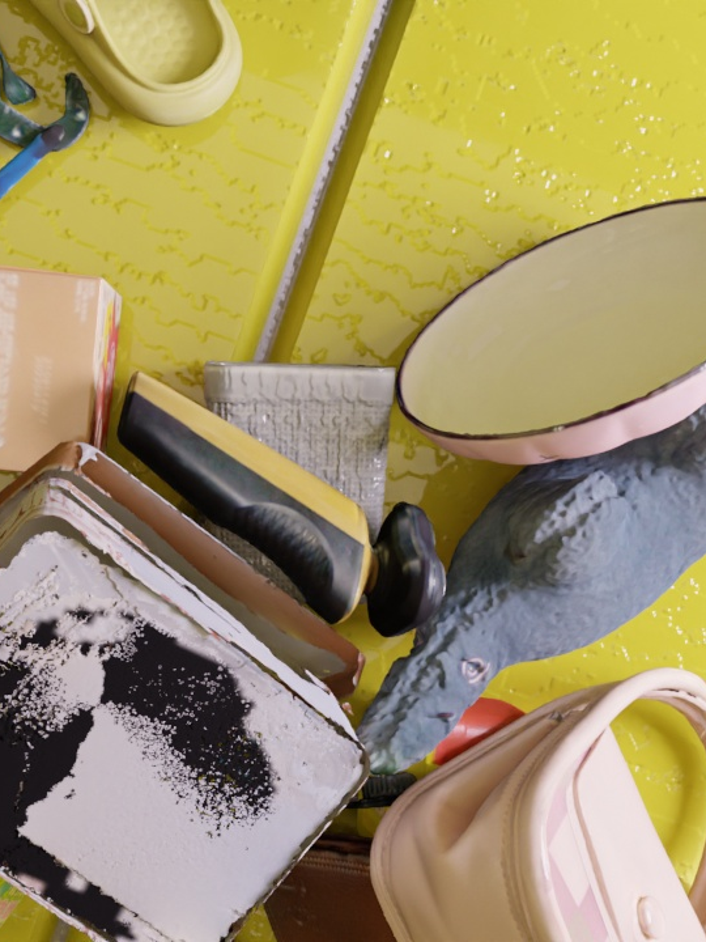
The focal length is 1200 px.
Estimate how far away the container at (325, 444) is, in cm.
59.6
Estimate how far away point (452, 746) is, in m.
0.577
